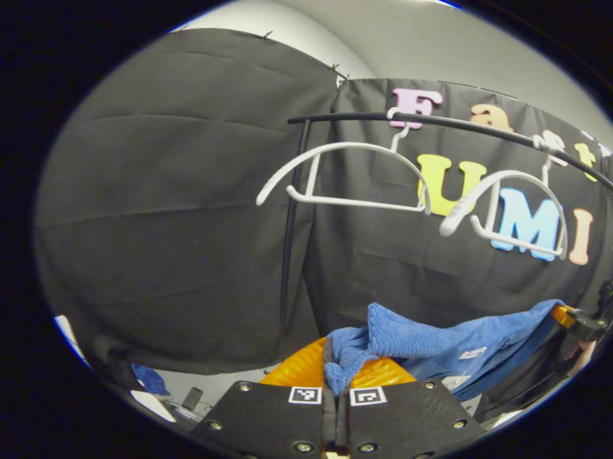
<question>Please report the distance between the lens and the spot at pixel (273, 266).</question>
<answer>994 millimetres</answer>
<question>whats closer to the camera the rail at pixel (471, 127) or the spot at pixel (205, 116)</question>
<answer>the rail at pixel (471, 127)</answer>
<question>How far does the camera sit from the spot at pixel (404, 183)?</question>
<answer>867 millimetres</answer>
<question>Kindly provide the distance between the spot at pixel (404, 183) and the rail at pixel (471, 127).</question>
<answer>714 millimetres</answer>
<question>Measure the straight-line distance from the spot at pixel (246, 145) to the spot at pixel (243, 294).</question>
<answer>768 millimetres</answer>
